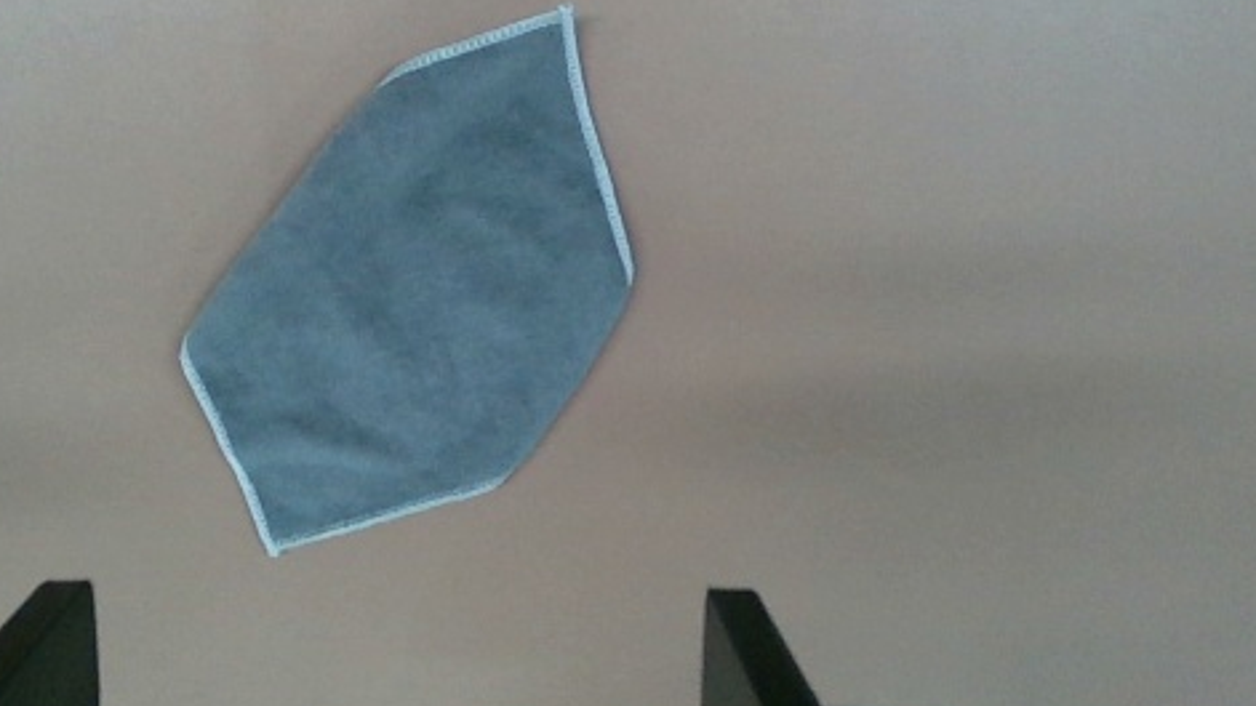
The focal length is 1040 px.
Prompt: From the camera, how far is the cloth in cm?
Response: It's 54.9 centimetres away.

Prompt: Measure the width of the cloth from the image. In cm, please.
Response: Looks like 24.5 centimetres.

